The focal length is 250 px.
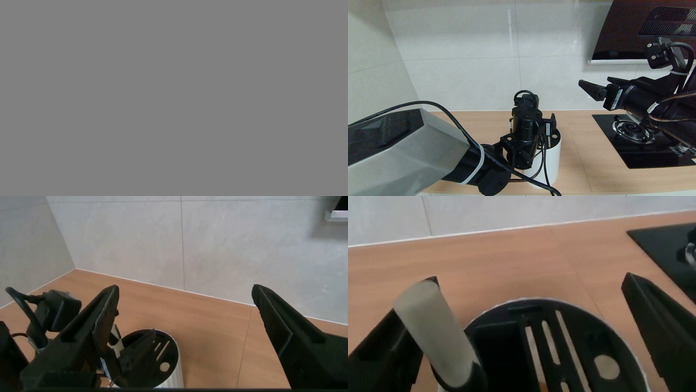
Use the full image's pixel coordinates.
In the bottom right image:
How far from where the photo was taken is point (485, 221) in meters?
0.651

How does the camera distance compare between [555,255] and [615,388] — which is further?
[555,255]

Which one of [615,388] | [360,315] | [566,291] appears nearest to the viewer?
[615,388]

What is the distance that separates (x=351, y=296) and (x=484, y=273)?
257 millimetres

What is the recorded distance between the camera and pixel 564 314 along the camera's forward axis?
0.210 metres

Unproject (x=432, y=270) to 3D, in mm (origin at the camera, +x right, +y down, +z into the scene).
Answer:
(-191, -50, 522)

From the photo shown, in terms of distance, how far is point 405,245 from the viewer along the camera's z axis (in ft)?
1.905

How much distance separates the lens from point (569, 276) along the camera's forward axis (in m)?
0.547

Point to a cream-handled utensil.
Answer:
(440, 341)

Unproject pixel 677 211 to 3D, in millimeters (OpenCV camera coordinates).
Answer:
(486, -256, 779)

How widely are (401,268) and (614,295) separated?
445mm

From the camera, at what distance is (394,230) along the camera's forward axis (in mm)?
603

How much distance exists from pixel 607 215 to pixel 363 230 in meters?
0.663

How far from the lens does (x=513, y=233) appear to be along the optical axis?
2.113ft

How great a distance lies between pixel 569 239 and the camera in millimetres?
654

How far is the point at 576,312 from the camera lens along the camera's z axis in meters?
0.212

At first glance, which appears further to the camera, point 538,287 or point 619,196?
point 619,196

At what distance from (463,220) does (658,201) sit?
1.874 feet
